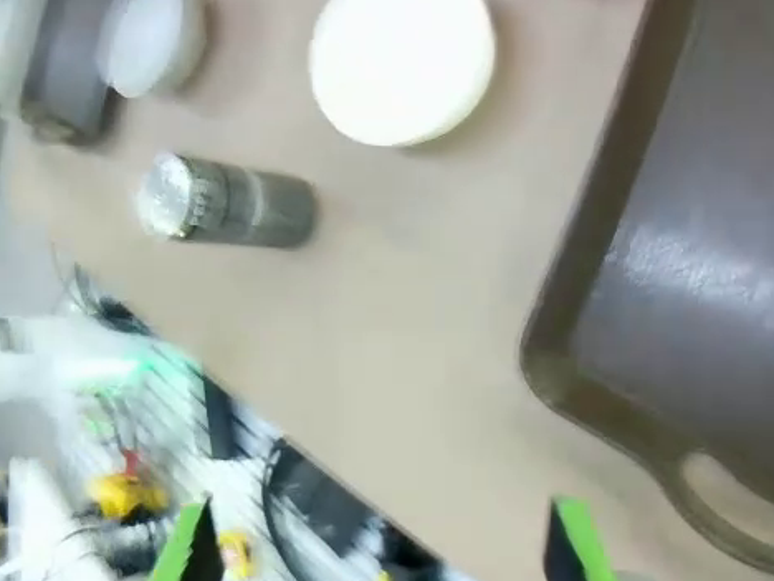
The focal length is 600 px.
Checking: how far is the can from my camera right now?
Answer:
34.3 cm
Checking: how far is the bowl from my camera right now?
Answer:
31.9 cm
Is the can's width bigger than 12 cm?
Answer:
No
For the log: distance between the bowl at (402, 47) and the can at (229, 204)?
Answer:
13.8 cm
